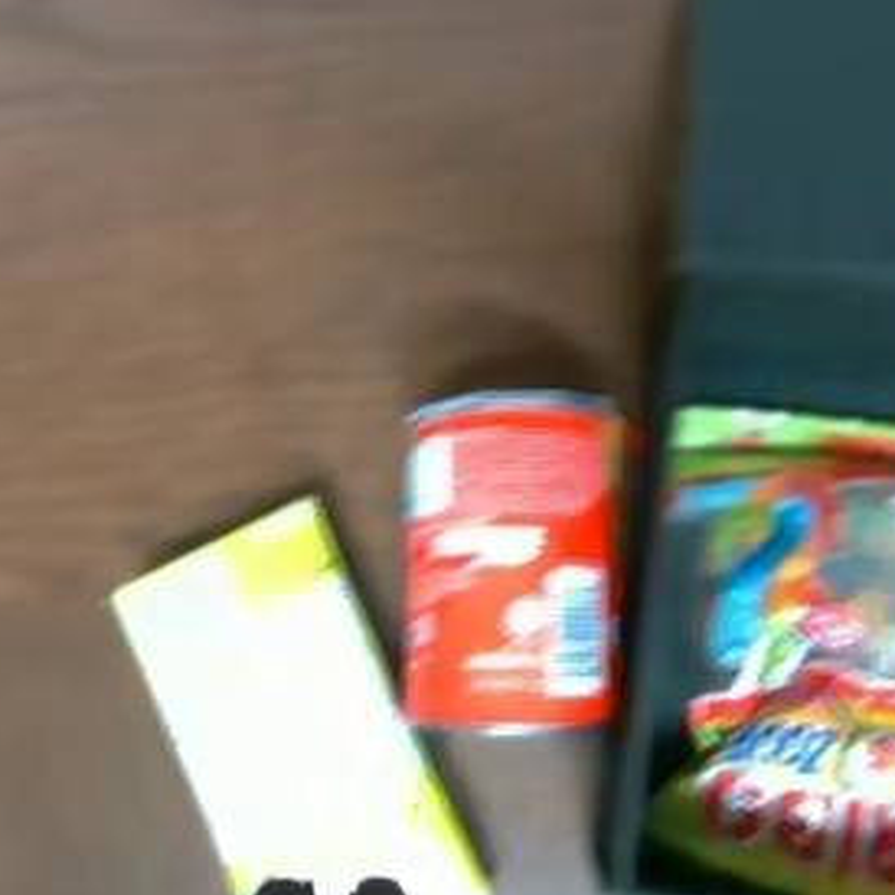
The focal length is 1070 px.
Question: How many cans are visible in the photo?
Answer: There is one can visible in the photo.

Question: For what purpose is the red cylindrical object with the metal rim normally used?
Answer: It is normally used to store and preserve food or drink in a sealed container.

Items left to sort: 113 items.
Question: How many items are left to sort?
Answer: 113 items.

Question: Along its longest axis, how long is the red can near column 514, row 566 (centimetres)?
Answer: around 10.1 cm

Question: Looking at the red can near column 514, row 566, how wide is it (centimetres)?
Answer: around 6.4 cm

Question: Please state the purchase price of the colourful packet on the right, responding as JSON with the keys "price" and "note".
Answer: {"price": null, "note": "The purchase price cannot be determined from the photo."}

